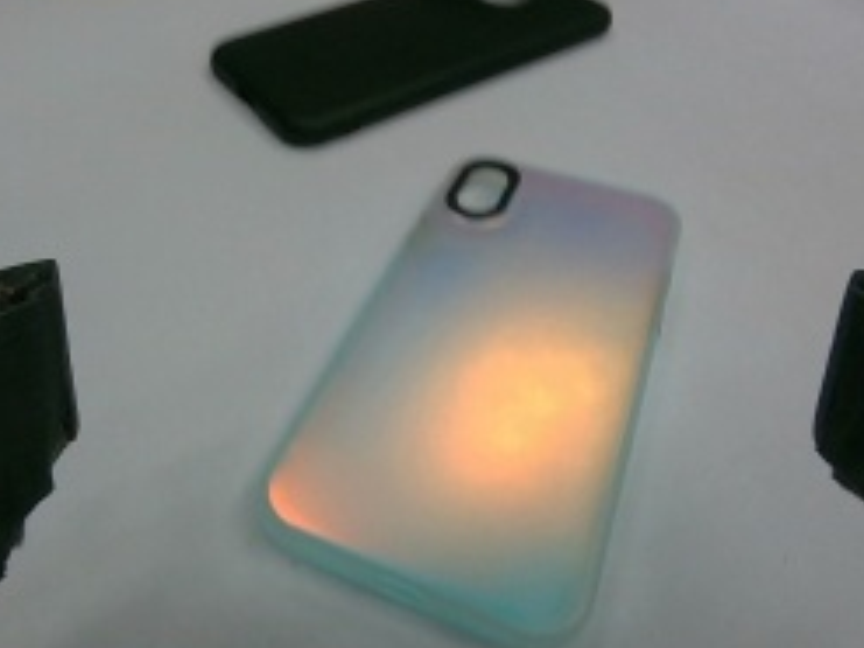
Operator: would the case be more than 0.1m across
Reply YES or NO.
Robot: NO
